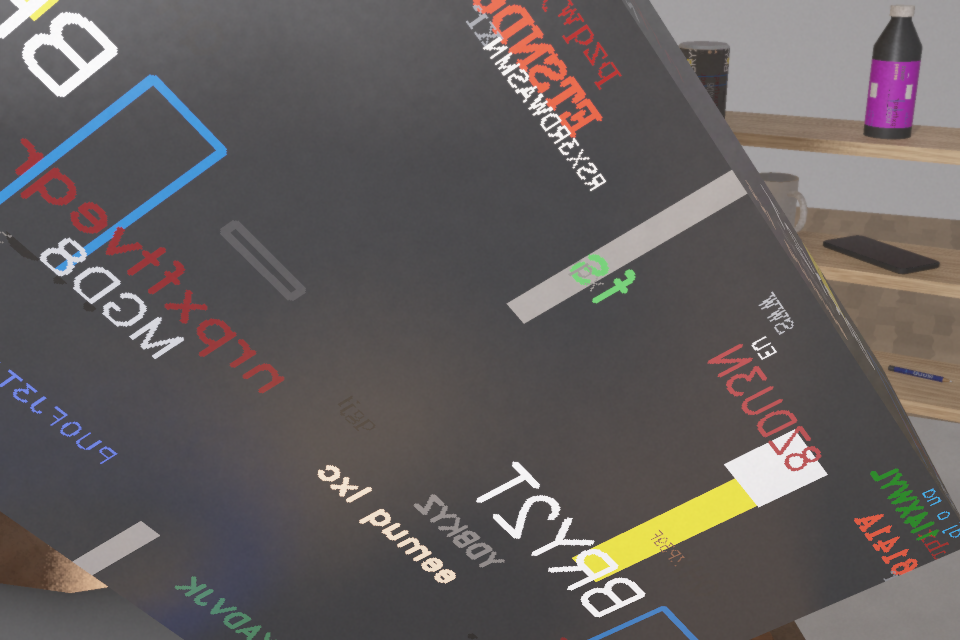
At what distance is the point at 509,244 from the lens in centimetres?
17.3

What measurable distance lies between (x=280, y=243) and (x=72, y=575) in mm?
290

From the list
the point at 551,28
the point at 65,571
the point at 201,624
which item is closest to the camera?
the point at 551,28

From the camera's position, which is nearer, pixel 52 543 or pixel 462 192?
pixel 462 192

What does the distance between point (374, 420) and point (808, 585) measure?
10.1 centimetres

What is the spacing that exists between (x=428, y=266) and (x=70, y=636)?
0.574 feet

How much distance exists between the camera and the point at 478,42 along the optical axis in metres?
0.153

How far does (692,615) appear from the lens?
0.229m

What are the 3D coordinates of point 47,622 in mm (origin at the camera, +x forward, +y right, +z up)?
(286, -116, -81)

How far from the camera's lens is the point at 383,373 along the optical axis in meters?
0.188

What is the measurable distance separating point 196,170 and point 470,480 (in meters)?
0.079

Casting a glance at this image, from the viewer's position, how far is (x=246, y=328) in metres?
0.181

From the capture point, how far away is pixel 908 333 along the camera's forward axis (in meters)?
3.203

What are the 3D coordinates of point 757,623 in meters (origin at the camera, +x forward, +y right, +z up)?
(0.231, 0.060, -0.066)

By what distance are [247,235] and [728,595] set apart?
0.418ft

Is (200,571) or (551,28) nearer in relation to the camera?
(551,28)

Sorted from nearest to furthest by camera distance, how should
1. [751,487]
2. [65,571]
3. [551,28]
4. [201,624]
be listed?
1. [551,28]
2. [751,487]
3. [201,624]
4. [65,571]

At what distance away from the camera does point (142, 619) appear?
285 mm

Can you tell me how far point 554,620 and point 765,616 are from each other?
1.80 inches

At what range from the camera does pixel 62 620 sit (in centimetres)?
28.7

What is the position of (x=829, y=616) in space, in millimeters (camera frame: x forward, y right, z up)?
(458, 150, -127)

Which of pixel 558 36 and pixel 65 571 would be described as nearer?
pixel 558 36

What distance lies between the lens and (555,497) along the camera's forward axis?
20.7 centimetres
